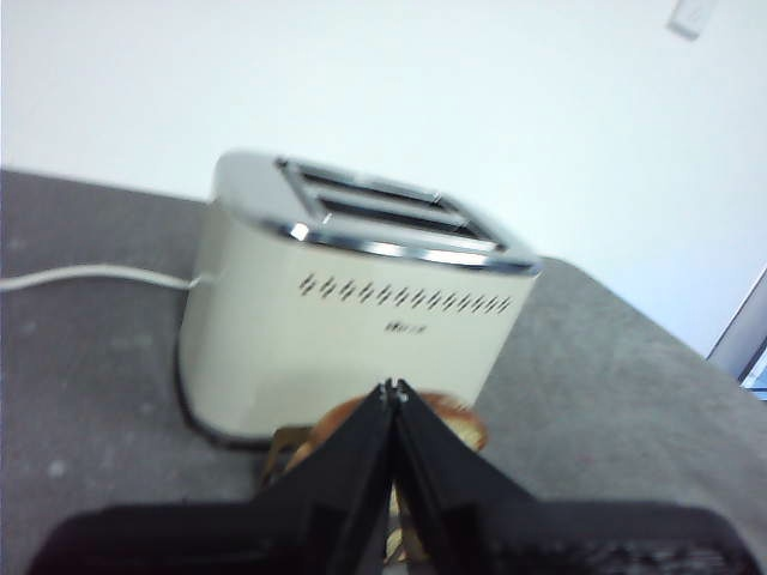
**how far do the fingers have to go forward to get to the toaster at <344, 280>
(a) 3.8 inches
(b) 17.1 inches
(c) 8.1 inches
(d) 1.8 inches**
(c) 8.1 inches

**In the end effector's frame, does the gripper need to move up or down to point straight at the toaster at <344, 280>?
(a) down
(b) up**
(a) down

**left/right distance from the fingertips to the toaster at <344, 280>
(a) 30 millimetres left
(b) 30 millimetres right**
(a) 30 millimetres left

